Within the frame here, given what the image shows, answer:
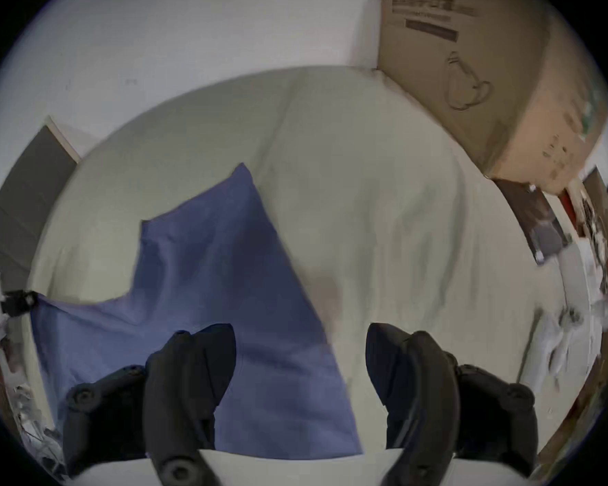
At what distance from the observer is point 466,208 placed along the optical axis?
19.6 cm

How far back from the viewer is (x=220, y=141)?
0.902 ft

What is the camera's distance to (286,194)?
21.2 cm

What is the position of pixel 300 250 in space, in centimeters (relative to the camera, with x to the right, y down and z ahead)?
(-0.3, 0.7, 18.0)

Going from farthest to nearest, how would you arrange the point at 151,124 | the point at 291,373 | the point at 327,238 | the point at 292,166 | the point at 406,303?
1. the point at 151,124
2. the point at 292,166
3. the point at 327,238
4. the point at 406,303
5. the point at 291,373

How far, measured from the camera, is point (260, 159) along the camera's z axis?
24.3 cm

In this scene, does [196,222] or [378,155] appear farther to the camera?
[378,155]

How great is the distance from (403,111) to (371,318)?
396mm

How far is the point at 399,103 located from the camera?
32.4cm

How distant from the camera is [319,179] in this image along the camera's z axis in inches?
8.66

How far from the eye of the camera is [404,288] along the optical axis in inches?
6.27

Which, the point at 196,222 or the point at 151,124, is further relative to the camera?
the point at 151,124

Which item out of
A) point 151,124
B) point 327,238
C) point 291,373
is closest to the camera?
point 291,373

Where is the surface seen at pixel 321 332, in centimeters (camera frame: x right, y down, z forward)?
(1.4, 7.2, 14.7)

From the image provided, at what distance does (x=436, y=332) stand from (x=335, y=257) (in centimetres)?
11.9

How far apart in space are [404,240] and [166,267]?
251mm

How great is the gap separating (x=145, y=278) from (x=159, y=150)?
28.1cm

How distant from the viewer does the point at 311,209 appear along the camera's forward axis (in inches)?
7.91

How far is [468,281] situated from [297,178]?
0.225m

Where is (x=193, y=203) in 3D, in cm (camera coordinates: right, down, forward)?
(-13.8, -5.1, 21.6)

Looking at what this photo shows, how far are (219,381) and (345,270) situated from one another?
0.429 feet

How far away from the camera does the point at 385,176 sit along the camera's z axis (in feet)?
0.719
